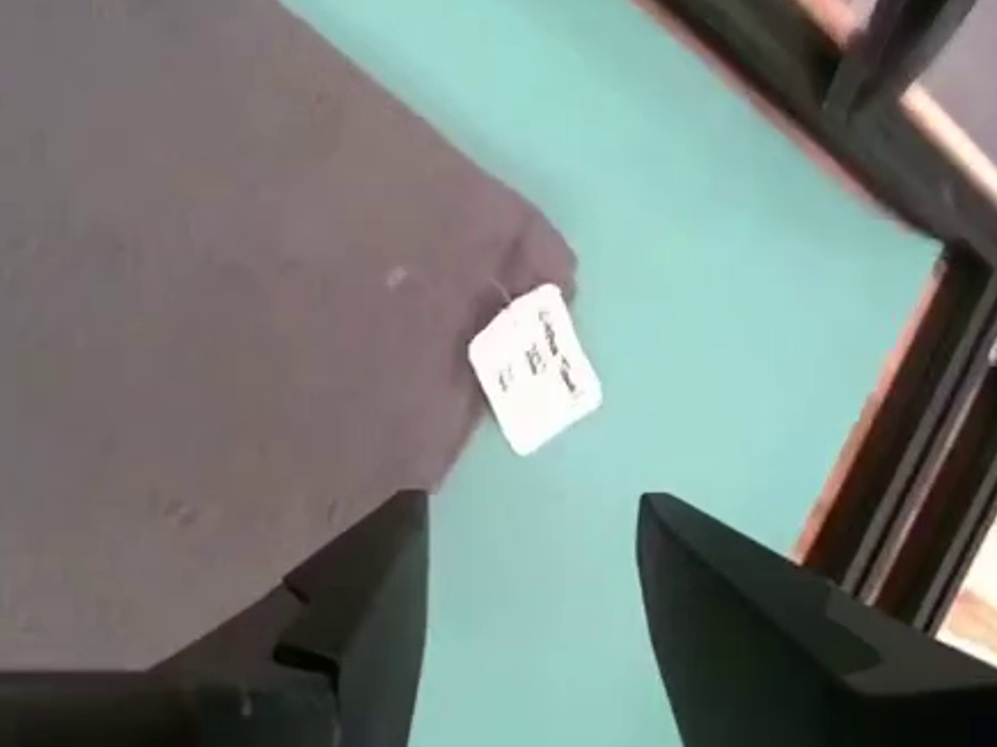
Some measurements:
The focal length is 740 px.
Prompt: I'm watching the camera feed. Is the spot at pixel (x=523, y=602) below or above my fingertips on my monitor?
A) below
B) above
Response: A

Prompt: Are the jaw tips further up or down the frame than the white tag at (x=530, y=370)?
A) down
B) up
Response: A

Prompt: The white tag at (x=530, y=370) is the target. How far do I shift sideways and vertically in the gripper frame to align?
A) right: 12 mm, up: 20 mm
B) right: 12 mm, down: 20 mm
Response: B

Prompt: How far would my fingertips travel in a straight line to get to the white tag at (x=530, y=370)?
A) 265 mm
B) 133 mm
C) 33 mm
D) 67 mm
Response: B

